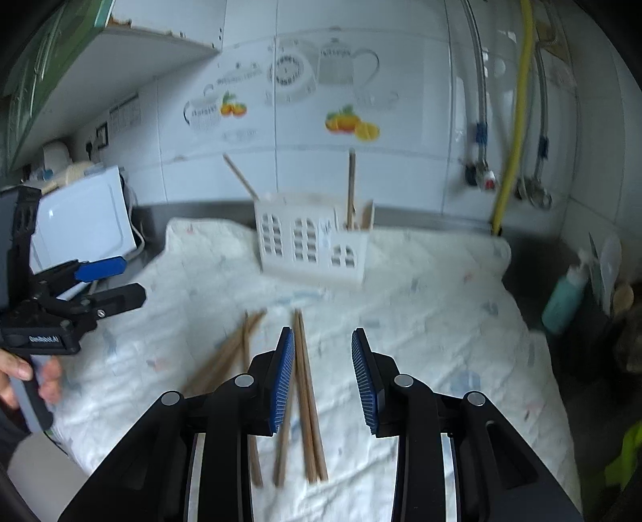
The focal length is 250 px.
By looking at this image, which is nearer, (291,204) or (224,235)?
(291,204)

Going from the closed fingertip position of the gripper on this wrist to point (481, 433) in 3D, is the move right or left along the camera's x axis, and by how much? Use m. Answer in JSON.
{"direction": "right", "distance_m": 0.045}

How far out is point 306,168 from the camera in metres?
0.446

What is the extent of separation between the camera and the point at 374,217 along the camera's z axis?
451 mm

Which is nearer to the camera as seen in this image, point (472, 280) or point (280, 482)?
point (280, 482)

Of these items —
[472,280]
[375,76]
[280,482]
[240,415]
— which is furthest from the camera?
[472,280]

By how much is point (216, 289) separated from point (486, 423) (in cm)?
42.5

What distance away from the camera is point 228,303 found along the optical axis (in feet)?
1.230

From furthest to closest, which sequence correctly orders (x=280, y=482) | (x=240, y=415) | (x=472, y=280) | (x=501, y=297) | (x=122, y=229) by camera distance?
(x=122, y=229), (x=472, y=280), (x=501, y=297), (x=280, y=482), (x=240, y=415)

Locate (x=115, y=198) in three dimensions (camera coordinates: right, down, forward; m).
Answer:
(-0.525, -0.192, 0.449)

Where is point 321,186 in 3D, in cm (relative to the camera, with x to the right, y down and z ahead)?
(0.1, -16.8, 45.8)

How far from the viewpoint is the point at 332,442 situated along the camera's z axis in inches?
7.64

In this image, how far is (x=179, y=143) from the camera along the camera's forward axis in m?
0.459

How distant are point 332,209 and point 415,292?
0.199m

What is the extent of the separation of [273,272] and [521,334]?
0.440m

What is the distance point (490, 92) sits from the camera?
278 mm

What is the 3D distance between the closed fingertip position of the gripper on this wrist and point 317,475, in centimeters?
14.4

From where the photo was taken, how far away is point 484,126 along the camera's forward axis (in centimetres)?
29.3

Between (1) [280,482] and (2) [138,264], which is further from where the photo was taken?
(2) [138,264]

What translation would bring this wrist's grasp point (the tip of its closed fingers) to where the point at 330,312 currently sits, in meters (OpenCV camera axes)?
(0.013, 0.021, 0.233)

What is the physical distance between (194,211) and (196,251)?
0.323 ft

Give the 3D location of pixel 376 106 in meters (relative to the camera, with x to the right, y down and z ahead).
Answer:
(0.099, -0.294, 0.357)

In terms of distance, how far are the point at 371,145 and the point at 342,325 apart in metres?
0.314

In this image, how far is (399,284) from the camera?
42.3 cm

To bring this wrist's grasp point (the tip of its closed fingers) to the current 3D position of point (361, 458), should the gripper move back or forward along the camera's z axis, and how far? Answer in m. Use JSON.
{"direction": "forward", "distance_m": 0.049}

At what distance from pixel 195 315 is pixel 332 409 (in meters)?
0.249

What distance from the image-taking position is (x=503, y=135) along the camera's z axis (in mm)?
312
